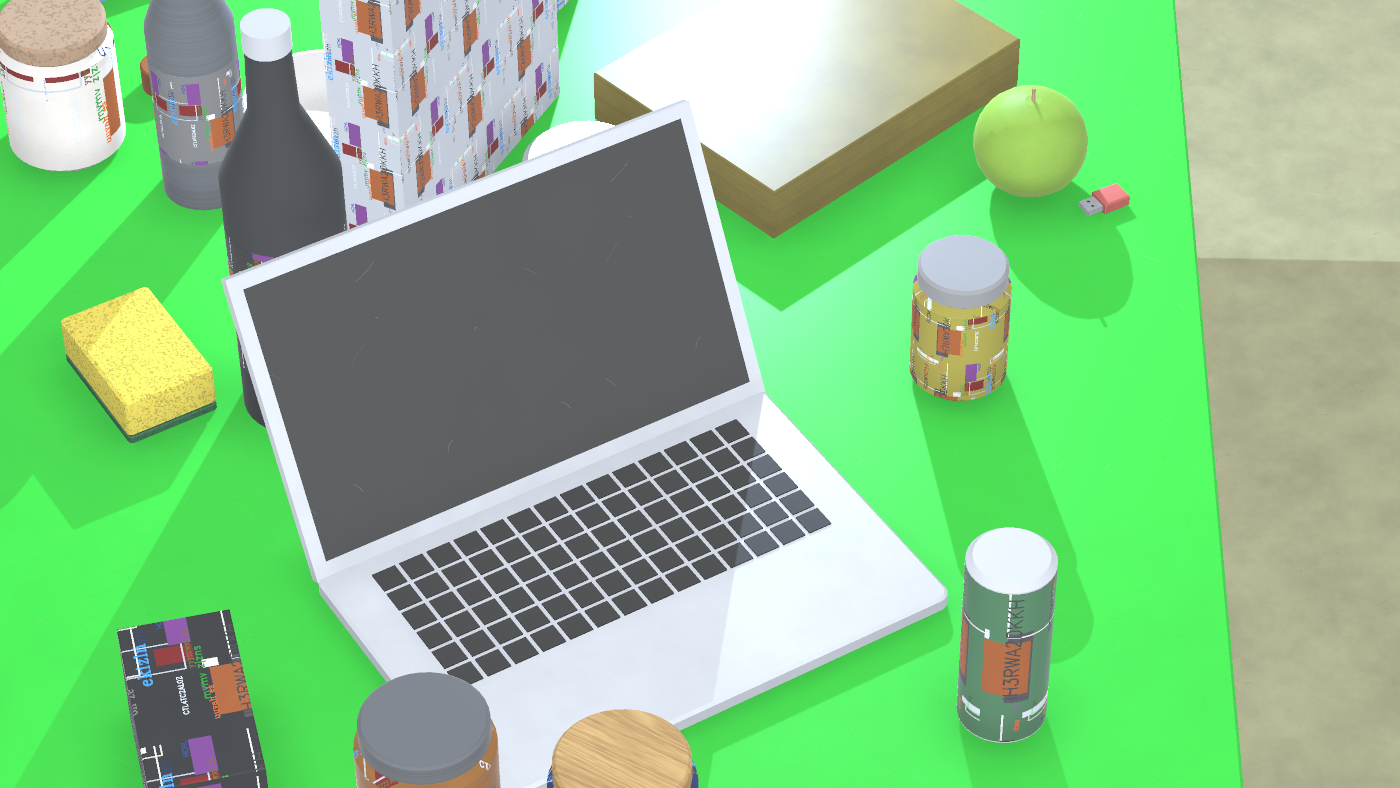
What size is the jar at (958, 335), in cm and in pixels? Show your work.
Real size ≈ 10.7 cm
Endpoints: (955, 400), (965, 235)
Size in pixels = sqrt((965 - 955)^2 + (400 - 235)^2) = 165 px
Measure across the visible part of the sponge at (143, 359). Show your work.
Real size ≈ 7.0 cm
Endpoints: (95, 396), (182, 331)
Size in pixels = sqrt((182 - 95)^2 + (396 - 331)^2) = 109 px
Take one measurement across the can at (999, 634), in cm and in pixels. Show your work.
Real size ≈ 5.2 cm
Endpoints: (961, 632), (1051, 638)
Size in pixels = sqrt((1051 - 961)^2 + (638 - 632)^2) = 90 px
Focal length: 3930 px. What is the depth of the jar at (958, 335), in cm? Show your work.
Depth = focal length * real size / size in pixels = 3930 * 10.7 / 165 = 254.9 cm
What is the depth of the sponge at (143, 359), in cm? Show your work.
Depth = focal length * real size / size in pixels = 3930 * 7.0 / 109 = 252.4 cm
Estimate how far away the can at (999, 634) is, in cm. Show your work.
Depth = focal length * real size / size in pixels = 3930 * 5.2 / 90 = 227.1 cm
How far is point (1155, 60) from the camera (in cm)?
279.5
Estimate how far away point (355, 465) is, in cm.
240.1
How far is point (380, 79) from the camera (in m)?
2.527
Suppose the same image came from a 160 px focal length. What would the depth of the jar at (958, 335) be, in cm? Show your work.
Depth = focal length * real size / size in pixels = 160 * 10.7 / 165 = 10.4 cm
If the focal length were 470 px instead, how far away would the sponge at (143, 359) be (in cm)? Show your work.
Depth = focal length * real size / size in pixels = 470 * 7.0 / 109 = 30.2 cm
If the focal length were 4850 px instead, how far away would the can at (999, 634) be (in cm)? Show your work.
Depth = focal length * real size / size in pixels = 4850 * 5.2 / 90 = 280.2 cm
